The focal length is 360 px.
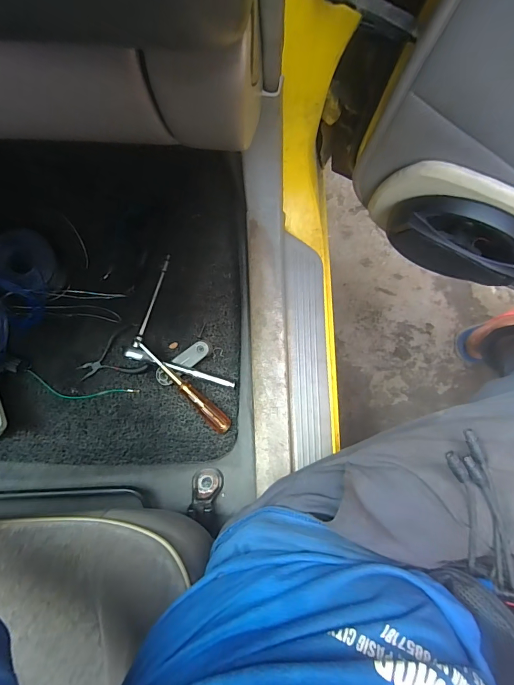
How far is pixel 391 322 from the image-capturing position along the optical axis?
83.1 centimetres

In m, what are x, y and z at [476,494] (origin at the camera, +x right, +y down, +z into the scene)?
(0.203, 0.141, 0.327)

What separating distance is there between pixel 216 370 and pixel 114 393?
17.5cm

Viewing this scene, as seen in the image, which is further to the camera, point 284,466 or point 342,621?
point 284,466

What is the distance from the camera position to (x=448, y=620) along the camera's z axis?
29.7cm

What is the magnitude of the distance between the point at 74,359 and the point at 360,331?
58.9 centimetres

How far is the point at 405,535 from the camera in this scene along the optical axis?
312 millimetres

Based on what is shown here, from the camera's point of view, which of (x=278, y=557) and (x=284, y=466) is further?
(x=284, y=466)

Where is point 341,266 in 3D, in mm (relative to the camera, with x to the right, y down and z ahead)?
(194, -173, 825)

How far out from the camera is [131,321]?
0.616m

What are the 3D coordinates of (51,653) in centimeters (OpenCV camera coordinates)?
(-20.2, 30.6, 35.1)

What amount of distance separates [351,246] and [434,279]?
0.204 meters

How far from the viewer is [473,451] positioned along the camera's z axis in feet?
1.087

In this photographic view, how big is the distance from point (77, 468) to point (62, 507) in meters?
0.061

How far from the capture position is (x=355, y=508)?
0.317m

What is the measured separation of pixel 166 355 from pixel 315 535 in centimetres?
38.8

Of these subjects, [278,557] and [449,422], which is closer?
[278,557]

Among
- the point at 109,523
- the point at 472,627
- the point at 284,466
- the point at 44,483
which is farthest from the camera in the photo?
the point at 44,483

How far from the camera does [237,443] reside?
0.579m

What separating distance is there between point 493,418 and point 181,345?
1.508 feet

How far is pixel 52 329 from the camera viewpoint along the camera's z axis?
1.953 feet

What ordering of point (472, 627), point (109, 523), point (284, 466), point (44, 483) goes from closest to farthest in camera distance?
point (472, 627)
point (109, 523)
point (284, 466)
point (44, 483)

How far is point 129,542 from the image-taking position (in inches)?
13.82
